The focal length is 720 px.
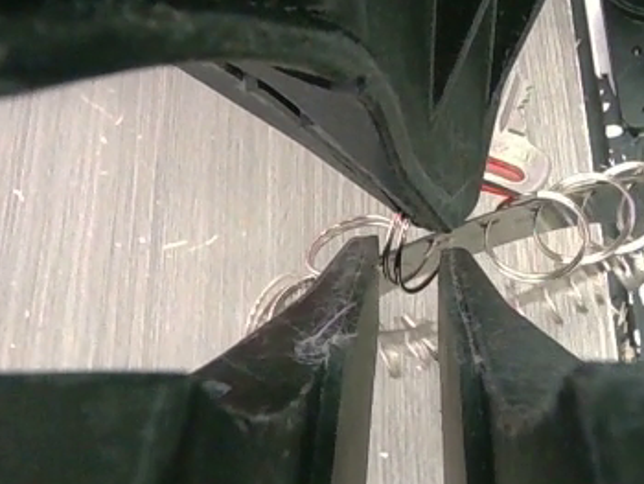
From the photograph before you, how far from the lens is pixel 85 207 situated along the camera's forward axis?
0.515 m

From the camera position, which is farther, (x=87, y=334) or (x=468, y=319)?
(x=87, y=334)

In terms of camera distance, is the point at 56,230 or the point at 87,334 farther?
the point at 56,230

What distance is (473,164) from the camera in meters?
0.124

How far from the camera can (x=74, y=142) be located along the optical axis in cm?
53.5

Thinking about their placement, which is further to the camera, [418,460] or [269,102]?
[418,460]

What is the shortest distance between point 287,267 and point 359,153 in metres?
0.351

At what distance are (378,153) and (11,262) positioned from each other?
48.1 centimetres

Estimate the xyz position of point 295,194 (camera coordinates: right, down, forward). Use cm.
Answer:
(-1.6, -3.1, 46.0)

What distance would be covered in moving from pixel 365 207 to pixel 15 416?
15.96 inches

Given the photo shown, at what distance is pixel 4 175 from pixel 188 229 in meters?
0.163

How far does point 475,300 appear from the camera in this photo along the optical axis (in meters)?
0.106

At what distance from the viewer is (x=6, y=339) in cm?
50.7

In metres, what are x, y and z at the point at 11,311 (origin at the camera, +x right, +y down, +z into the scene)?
(-0.203, 0.045, 0.512)

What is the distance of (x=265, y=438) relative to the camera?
1.90 inches

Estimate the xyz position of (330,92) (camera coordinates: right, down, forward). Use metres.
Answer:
(0.001, -0.016, 0.078)

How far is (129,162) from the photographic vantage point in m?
0.512

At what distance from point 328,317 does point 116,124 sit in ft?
1.500

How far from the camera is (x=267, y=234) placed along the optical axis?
1.506 ft

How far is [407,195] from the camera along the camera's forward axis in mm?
111

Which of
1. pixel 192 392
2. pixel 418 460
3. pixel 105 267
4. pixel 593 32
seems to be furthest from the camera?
pixel 105 267

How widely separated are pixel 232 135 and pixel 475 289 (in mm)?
394

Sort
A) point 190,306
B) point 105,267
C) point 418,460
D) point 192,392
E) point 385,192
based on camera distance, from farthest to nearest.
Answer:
1. point 105,267
2. point 190,306
3. point 418,460
4. point 385,192
5. point 192,392
